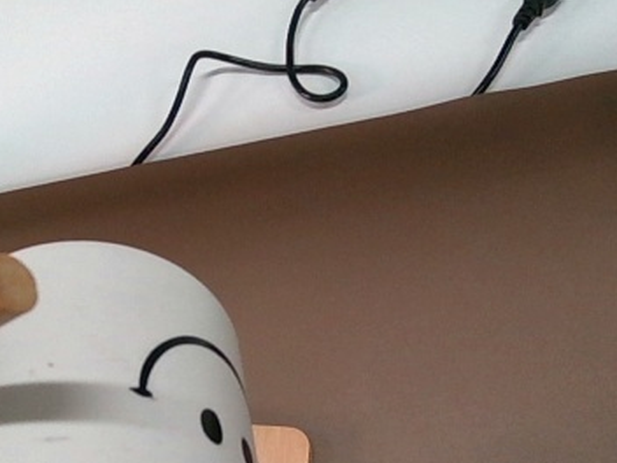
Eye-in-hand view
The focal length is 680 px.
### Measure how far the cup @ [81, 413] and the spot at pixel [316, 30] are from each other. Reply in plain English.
It's about 50.0 cm.

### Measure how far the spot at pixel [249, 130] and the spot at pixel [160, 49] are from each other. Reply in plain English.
It's about 12.7 cm.

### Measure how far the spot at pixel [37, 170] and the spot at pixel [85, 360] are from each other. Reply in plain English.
It's about 46.1 cm.

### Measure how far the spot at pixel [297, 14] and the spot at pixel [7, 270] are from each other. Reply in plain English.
It's about 52.0 cm.

